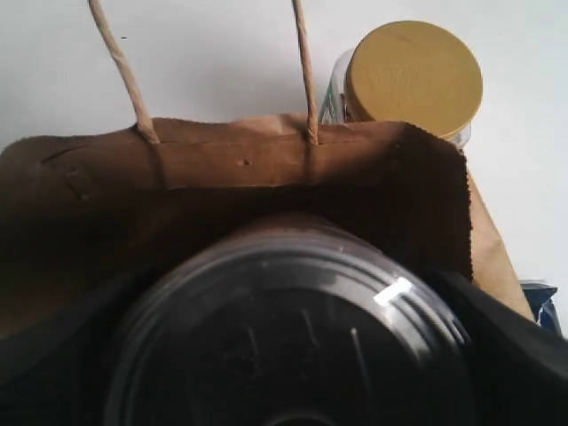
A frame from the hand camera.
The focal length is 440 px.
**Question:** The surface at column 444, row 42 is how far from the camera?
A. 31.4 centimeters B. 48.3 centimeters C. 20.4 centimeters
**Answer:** A

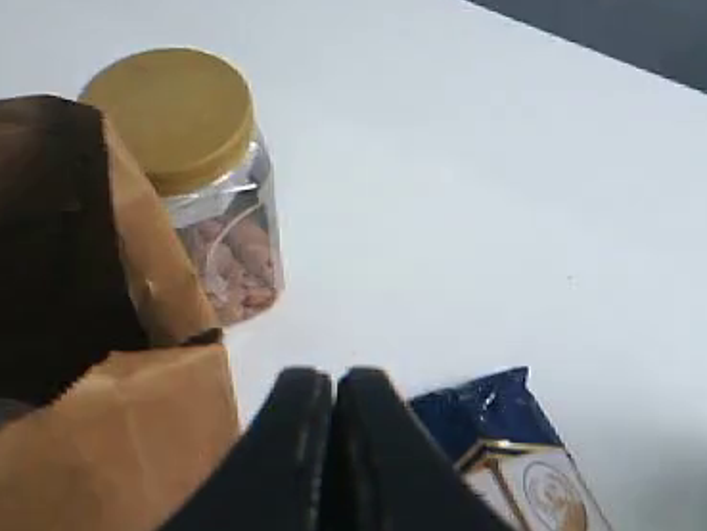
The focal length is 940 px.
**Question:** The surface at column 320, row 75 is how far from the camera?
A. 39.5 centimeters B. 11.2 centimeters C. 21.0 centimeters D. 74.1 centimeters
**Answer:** D

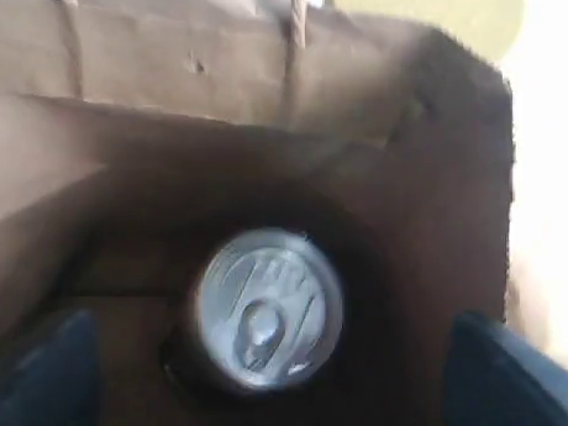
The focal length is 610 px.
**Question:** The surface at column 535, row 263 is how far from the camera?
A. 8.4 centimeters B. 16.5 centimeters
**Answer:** B

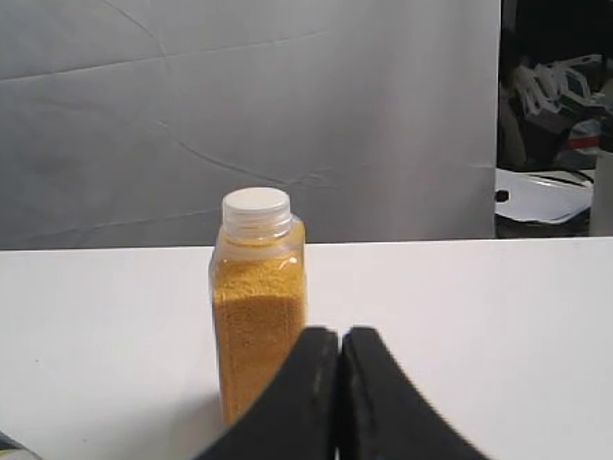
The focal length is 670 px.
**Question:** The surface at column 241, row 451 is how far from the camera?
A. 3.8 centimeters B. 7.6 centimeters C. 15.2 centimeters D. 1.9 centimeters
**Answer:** B

